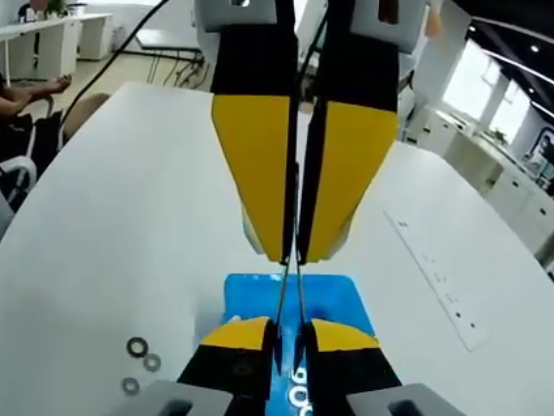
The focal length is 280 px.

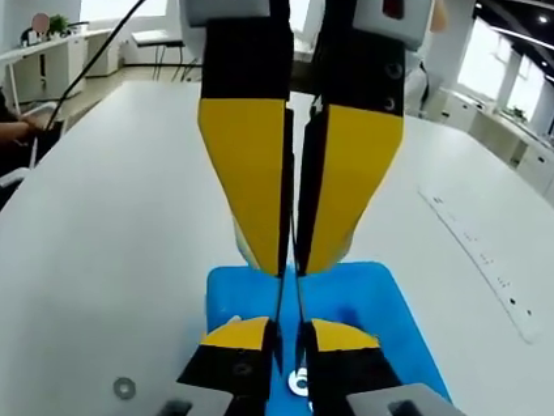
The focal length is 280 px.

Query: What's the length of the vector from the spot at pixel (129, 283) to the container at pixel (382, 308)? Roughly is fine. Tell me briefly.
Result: Straight line: 7 inches.
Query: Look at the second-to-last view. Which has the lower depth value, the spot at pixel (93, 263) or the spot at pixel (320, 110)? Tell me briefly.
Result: The spot at pixel (320, 110) is in front.
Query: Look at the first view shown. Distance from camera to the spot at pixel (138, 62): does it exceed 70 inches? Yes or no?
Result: yes
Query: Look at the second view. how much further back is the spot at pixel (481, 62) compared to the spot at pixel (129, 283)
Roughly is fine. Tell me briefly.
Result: The spot at pixel (481, 62) sits 128 inches further back.
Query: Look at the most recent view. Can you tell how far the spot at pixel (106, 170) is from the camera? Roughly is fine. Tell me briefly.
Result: The spot at pixel (106, 170) sits about 12 inches away.
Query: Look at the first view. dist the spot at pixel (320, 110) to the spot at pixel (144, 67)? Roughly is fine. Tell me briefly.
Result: ~163 inches
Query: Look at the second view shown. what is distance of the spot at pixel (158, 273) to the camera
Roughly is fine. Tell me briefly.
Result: 8 inches.
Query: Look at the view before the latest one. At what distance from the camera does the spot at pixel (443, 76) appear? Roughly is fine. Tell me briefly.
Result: About 139 inches.
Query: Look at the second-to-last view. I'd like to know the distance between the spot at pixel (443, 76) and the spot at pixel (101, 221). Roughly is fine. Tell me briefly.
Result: approx 192 inches
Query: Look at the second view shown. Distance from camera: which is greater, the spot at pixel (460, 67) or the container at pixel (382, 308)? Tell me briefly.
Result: That would be the spot at pixel (460, 67).
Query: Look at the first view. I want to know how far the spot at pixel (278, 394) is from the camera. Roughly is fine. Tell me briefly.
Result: Around 8 inches.
